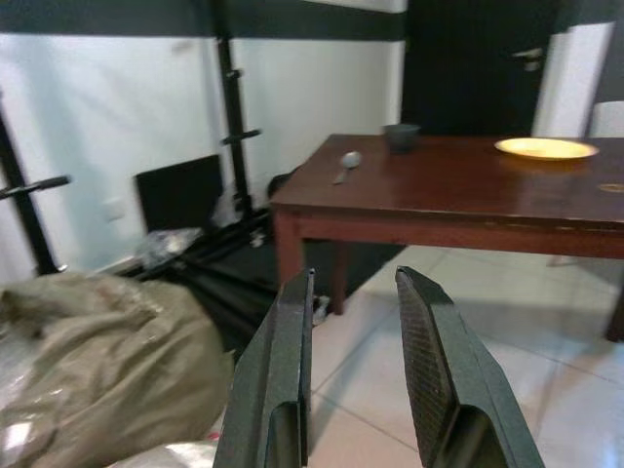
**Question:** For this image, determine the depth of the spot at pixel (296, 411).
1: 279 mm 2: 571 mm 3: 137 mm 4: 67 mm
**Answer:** 4

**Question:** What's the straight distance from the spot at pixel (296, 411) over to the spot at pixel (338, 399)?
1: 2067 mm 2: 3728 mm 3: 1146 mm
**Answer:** 3

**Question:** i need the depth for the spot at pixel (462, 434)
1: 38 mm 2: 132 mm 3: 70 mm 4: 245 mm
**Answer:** 3

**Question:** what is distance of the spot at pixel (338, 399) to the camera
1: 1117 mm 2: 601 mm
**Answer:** 1

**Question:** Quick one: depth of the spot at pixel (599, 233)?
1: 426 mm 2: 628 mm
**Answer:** 2

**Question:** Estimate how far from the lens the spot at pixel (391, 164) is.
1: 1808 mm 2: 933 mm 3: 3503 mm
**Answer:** 2

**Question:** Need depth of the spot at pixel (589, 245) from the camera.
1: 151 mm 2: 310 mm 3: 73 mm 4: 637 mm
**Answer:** 4

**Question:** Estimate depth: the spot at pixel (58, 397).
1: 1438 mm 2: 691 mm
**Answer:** 2

